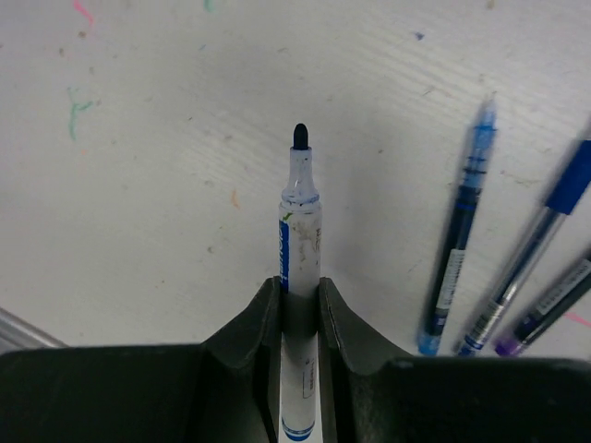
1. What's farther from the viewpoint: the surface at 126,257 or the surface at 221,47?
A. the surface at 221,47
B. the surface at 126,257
B
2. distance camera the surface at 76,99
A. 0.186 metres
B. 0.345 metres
A
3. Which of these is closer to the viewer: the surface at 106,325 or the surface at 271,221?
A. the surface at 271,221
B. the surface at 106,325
A
